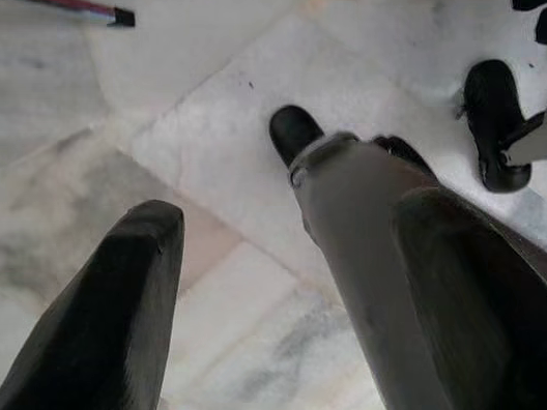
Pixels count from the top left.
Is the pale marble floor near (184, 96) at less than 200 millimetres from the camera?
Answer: No.
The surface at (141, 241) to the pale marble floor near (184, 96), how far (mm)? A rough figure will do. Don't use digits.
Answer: Five hundred sixty-one millimetres.
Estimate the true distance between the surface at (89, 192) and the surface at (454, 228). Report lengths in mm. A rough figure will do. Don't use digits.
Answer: Six hundred twenty-six millimetres.
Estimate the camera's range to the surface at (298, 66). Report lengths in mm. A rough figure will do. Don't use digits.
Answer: Five hundred ninety-five millimetres.
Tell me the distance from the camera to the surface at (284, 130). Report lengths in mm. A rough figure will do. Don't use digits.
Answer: Five hundred eighty-nine millimetres.
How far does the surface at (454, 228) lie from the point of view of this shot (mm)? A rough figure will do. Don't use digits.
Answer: Eighty-one millimetres.
